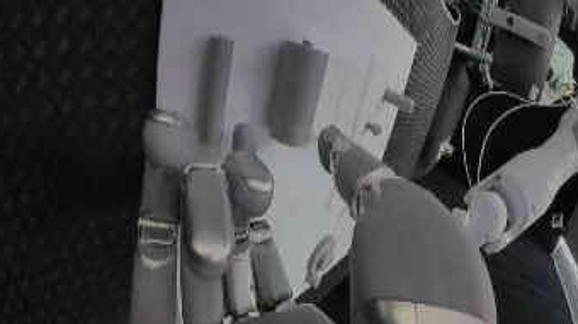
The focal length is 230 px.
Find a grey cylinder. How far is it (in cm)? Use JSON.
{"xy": [301, 67], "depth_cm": 15.0}
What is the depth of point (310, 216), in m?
0.290
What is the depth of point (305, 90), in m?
0.156
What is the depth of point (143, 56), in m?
0.102
